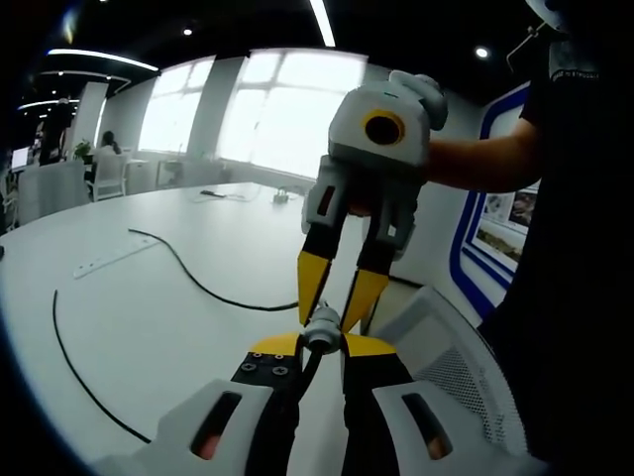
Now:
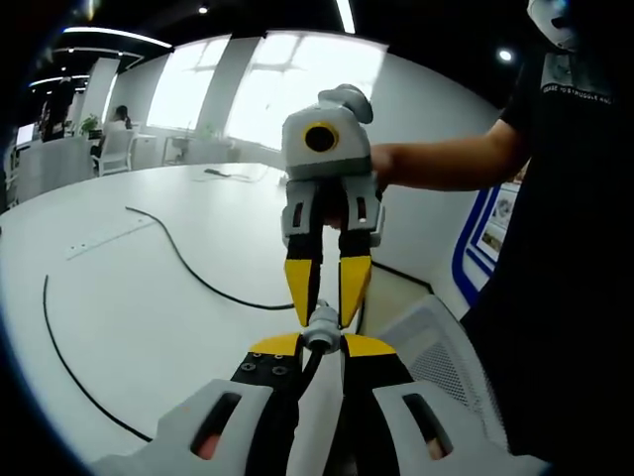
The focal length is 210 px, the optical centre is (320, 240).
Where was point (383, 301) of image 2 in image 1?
[385, 308]
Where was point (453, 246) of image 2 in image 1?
[449, 245]
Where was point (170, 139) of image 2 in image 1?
[163, 163]
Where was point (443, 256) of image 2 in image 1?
[439, 256]
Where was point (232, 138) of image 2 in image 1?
[223, 159]
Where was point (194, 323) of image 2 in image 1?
[206, 331]
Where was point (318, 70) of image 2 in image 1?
[303, 86]
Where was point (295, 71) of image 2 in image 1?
[281, 89]
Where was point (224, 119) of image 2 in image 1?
[214, 140]
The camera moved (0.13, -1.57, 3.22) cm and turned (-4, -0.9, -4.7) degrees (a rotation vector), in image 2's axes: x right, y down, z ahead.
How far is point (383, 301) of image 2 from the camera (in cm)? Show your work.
In image 1: (385, 308)
Lens distortion: small
Corrected for the turn = (385, 308) rotated by (4, 0.9, 4.7) degrees = (382, 298)
Shift in y = 298 - 301 = -3 px, too small to triangulate
Depth by eye: about 193.8 cm
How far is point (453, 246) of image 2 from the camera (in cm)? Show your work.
In image 1: (449, 245)
Lens distortion: too large to triangulate
Depth by eye: about 203.0 cm
